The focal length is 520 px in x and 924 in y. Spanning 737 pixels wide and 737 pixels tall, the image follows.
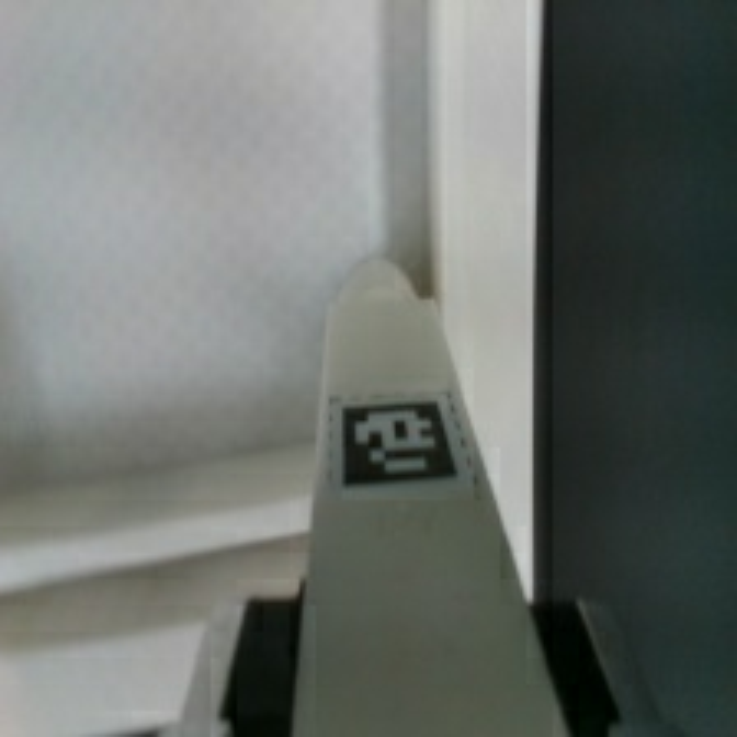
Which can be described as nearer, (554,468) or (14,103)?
(14,103)

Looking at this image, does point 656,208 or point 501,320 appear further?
point 656,208

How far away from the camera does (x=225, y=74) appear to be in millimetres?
166

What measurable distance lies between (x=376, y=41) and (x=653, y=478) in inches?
5.38

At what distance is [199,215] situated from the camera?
173 millimetres

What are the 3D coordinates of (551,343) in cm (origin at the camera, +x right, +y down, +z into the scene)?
(6.4, -0.4, 18.6)

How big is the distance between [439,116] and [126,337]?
0.11m

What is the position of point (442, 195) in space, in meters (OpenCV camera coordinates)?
(0.020, -0.027, 0.149)

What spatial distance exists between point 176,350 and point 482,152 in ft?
0.36

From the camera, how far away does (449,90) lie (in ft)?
0.47

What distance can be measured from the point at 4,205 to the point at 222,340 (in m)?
0.07

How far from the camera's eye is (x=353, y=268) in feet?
0.58

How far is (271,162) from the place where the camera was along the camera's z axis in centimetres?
17.1

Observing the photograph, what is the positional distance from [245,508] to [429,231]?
80 mm

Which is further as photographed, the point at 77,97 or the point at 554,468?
the point at 554,468

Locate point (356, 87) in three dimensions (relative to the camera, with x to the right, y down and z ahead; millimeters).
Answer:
(-5, -50, 168)

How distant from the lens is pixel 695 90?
173 millimetres

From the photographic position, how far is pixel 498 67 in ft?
0.47

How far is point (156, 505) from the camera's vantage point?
0.17 metres

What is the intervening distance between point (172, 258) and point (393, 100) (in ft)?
0.26

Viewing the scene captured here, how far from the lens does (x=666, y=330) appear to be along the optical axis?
187mm
